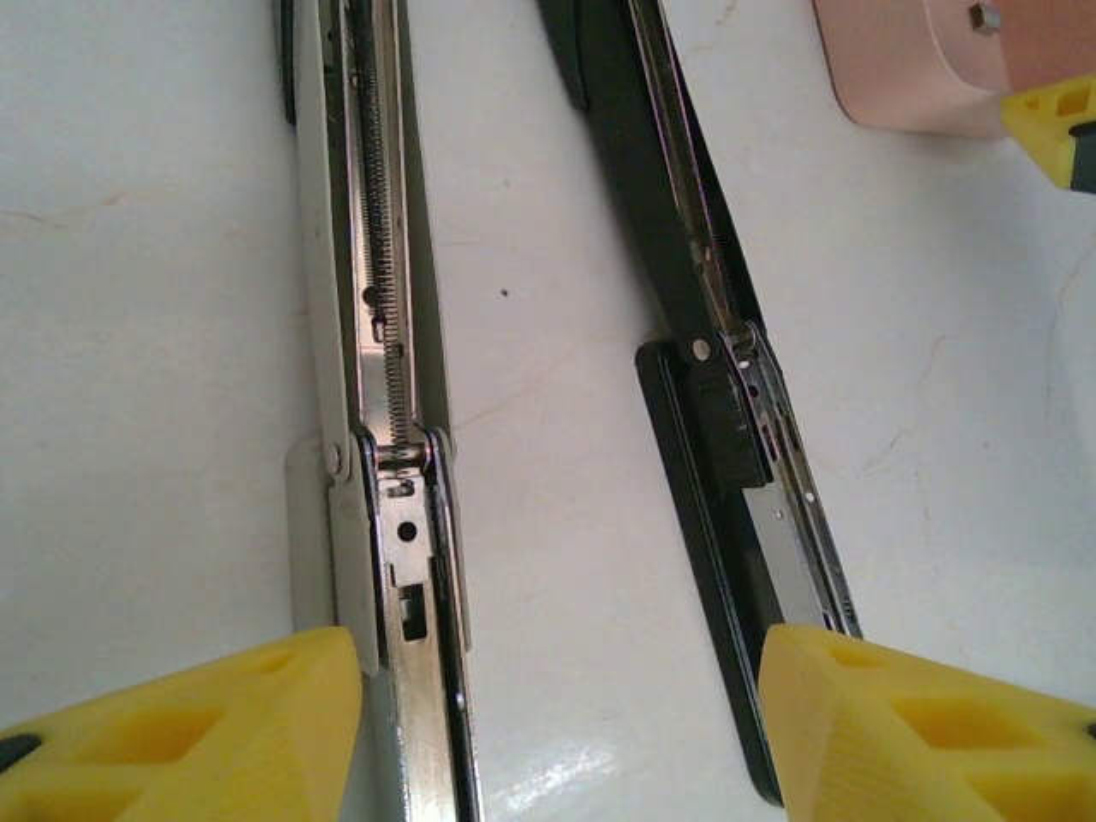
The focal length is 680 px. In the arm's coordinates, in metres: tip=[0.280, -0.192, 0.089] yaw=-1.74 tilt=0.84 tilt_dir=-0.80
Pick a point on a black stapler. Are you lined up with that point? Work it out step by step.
Black stapler: pixel (720, 430)
Where the gripper would land if lowered straight down: (433, 629)
Gap right in the image ~ 0.088 m
Gap up in the image ~ 0.047 m
Image right, in the arm's axes = (cos(yaw), sin(yaw)) = (cos(-1.74), sin(-1.74)) = (-0.168, -0.986)
Image up, in the arm's axes = (-sin(yaw), cos(yaw)) = (0.986, -0.168)
Move = gap right * image right + gap up * image up = 0.088 * (-0.168, -0.986) + 0.047 * (0.986, -0.168) = (0.032, -0.095) m
New position = tip + move = (0.280, -0.192) + (0.032, -0.095) = (0.312, -0.287) m
Distance to move = sqrt(0.032**2 + (-0.095)**2) = 0.100 m
Lined up (within 0.02 m)? 0.100 >= 0.02, so no
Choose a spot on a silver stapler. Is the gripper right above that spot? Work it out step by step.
Silver stapler: pixel (387, 430)
Where the gripper would land if lowered straight down: (433, 629)
Gap right in the image ~ -0.010 m
Gap up in the image ~ 0.039 m
Image right, in the arm's axes = (cos(yaw), sin(yaw)) = (cos(-1.74), sin(-1.74)) = (-0.168, -0.986)
Image up, in the arm's axes = (-sin(yaw), cos(yaw)) = (0.986, -0.168)
Move = gap right * image right + gap up * image up = -0.010 * (-0.168, -0.986) + 0.039 * (0.986, -0.168) = (0.040, 0.003) m
New position = tip + move = (0.280, -0.192) + (0.040, 0.003) = (0.320, -0.189) m
Distance to move = sqrt(0.040**2 + 0.003**2) = 0.040 m
Lined up (within 0.02 m)? 0.040 >= 0.02, so no
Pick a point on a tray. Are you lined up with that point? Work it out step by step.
Tray: pixel (908, 76)
Where the gripper would land if lowered straight down: (433, 629)
Gap right in the image ~ 0.183 m
Gap up in the image ~ 0.188 m
Image right, in the arm's axes = (cos(yaw), sin(yaw)) = (cos(-1.74), sin(-1.74)) = (-0.168, -0.986)
Image up, in the arm's axes = (-sin(yaw), cos(yaw)) = (0.986, -0.168)
Move = gap right * image right + gap up * image up = 0.183 * (-0.168, -0.986) + 0.188 * (0.986, -0.168) = (0.155, -0.212) m
New position = tip + move = (0.280, -0.192) + (0.155, -0.212) = (0.435, -0.404) m
Distance to move = sqrt(0.155**2 + (-0.212)**2) = 0.263 m
Lined up (within 0.02 m)? 0.263 >= 0.02, so no
